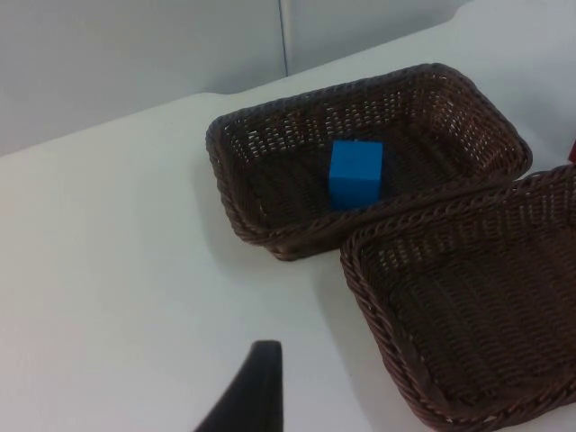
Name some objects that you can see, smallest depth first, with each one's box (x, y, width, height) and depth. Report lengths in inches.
1. brown wicker basket: [341, 166, 235, 265], 19.2 in
2. blue cube: [328, 140, 55, 71], 21.0 in
3. brown wicker basket: [207, 64, 324, 196], 24.5 in

